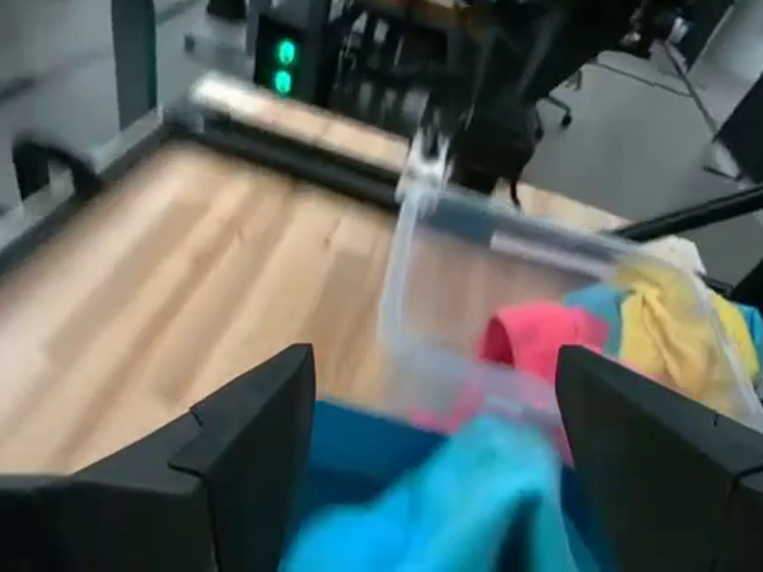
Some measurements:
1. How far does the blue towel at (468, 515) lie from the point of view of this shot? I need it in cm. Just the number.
25.6
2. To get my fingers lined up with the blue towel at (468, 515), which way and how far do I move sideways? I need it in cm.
right by 2.5
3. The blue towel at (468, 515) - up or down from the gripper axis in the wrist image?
down
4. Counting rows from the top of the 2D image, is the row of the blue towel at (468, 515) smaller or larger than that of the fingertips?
larger
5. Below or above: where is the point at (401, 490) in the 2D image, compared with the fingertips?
below
